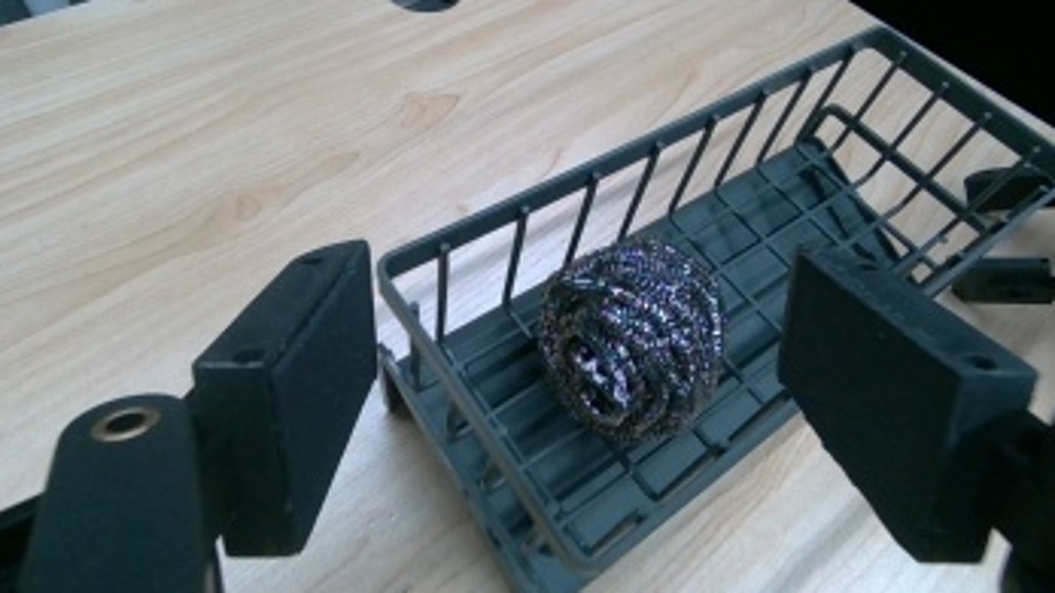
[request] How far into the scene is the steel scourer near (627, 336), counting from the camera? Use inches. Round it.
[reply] 7
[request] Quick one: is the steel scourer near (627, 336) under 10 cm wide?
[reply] yes
